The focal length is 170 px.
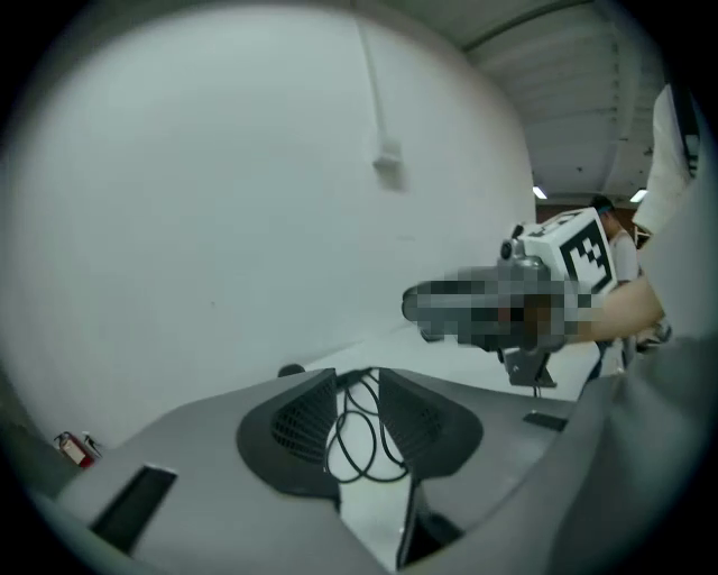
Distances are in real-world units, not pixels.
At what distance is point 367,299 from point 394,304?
0.364 feet

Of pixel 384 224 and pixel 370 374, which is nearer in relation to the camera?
pixel 370 374

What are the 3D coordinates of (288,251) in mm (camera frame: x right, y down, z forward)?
(-180, -90, 407)

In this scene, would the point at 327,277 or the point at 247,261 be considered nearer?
the point at 247,261

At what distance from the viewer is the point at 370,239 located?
49.3 centimetres

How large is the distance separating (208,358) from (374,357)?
1.591 feet

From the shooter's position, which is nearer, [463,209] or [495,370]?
[495,370]

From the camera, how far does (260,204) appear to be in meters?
0.353

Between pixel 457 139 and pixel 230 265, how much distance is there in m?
0.981

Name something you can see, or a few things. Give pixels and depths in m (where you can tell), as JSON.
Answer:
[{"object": "cord", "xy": [360, 439]}, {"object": "white wall", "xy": [223, 202], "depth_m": 0.314}]

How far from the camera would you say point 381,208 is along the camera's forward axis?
486 mm

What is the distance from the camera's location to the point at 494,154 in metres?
0.672

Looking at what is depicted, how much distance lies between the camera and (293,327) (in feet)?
1.491

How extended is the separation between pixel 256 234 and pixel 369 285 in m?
0.347

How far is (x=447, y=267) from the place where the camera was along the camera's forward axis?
2.171 ft

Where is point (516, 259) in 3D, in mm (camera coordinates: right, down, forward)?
(148, -25, 125)

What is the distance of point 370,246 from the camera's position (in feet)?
1.634

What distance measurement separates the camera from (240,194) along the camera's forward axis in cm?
32.6
